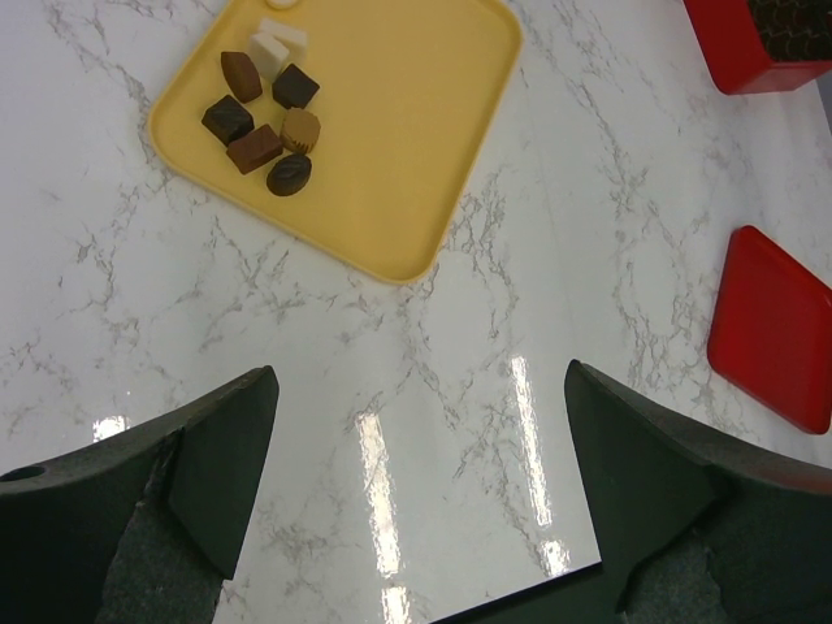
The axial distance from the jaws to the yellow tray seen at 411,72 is 357 millimeters.
